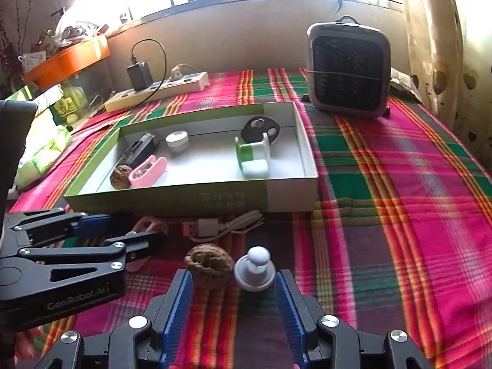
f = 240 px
- If the photo were read like a map with north at the top, which of the white cap at (x=255, y=273) or the pink clip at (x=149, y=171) would be further south? Answer in JSON.
- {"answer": "the white cap"}
- For the quickest grab of the pink clip, should the gripper parked at the left or right edge of the picture be used? Answer in JSON.
- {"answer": "left"}
- Where, right or left, would the pink clip be in a left-right mirrored copy of the picture? Answer in JSON.
- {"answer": "right"}
- Is it correct to say that the white cap at (x=255, y=273) sits farther from the camera than the pink clip? Answer in JSON.
- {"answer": "no"}
